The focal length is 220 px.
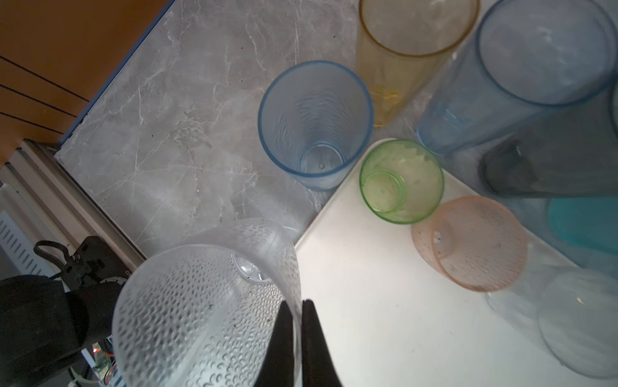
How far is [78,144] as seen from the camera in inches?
13.74

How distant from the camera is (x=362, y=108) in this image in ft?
0.532

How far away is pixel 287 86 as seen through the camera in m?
0.173

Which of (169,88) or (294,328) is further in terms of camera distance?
(169,88)

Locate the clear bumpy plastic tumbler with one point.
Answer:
[200,302]

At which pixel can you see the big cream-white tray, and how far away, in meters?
(368, 318), 0.255 meters

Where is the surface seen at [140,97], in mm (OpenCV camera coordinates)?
(-258, -133, 346)

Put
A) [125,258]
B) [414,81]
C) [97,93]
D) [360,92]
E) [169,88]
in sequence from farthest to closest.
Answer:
1. [97,93]
2. [169,88]
3. [125,258]
4. [414,81]
5. [360,92]

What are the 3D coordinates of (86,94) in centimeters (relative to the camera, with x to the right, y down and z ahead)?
(-39.2, -15.7, 39.4)

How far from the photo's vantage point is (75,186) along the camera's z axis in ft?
1.112

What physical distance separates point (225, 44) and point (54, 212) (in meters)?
0.363

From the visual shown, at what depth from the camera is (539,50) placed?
168mm

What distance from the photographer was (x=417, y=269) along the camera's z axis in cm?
25.5

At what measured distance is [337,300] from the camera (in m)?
0.262

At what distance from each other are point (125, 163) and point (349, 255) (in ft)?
1.160

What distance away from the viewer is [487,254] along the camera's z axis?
209 millimetres

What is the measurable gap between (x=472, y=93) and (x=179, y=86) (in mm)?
374

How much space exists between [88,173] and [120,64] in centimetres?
20.7

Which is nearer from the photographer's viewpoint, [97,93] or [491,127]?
[491,127]
